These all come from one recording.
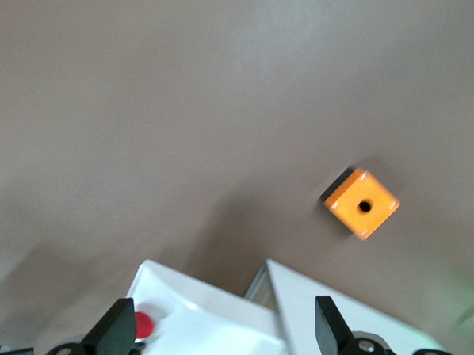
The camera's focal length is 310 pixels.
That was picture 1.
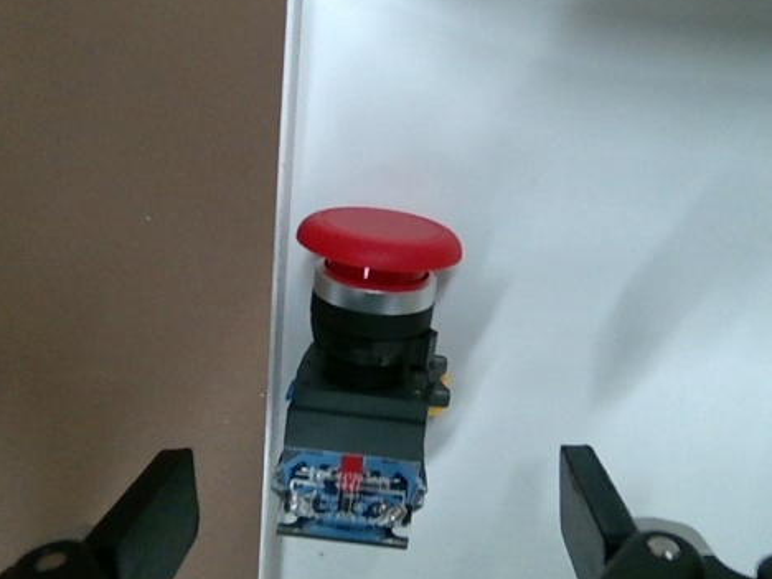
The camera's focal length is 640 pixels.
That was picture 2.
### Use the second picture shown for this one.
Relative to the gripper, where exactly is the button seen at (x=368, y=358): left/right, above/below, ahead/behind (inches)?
0.3 to the left, then 0.1 up, then 3.1 forward

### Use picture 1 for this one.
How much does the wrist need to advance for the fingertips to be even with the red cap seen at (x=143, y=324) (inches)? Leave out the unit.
7.2

